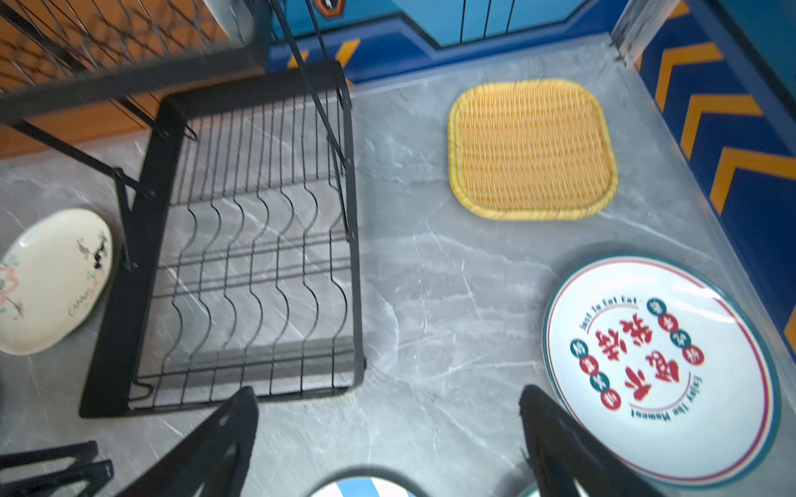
Along the tool axis, the red-word plate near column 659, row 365 sits beyond the tool tip by 0.15 m.
The lateral shift required before the jaws line up with the red-word plate is 0.28 m right.
